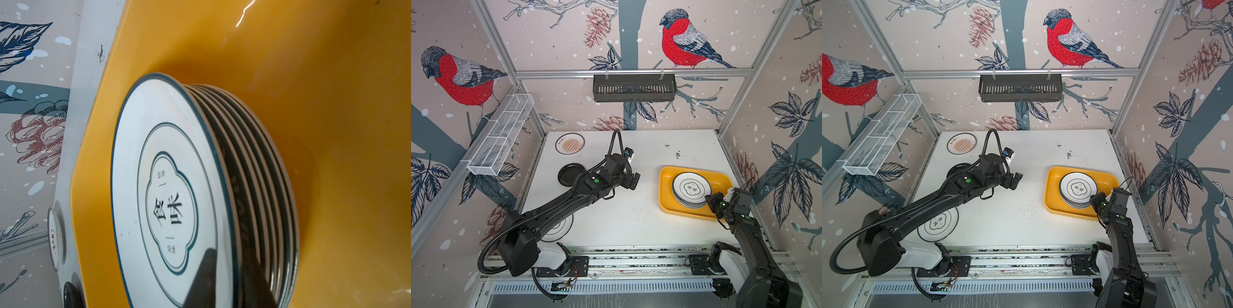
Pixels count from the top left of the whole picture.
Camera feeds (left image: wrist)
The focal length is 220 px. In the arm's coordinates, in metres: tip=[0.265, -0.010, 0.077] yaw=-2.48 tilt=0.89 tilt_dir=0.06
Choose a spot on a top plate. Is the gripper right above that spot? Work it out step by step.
Top plate: at (172, 199)
Going straight down, the gripper lands at: (295, 218)
Error right in the image ≈ -0.065 m
Error up in the image ≈ 0.010 m
Image right, in the arm's axes = (cos(yaw), sin(yaw)) = (cos(-2.48), sin(-2.48)) = (-0.789, -0.614)
Image up, in the arm's axes = (-sin(yaw), cos(yaw)) = (0.614, -0.789)
Move = error right · image right + error up · image up = -0.065 · (-0.789, -0.614) + 0.010 · (0.614, -0.789) = (0.057, 0.032) m
Goal = tip + move = (0.265, -0.010) + (0.057, 0.032) = (0.322, 0.022) m
Distance to move = √(0.057² + 0.032²) = 0.065 m
Lined up (within 0.02 m)? 0.065 ≥ 0.02, so no
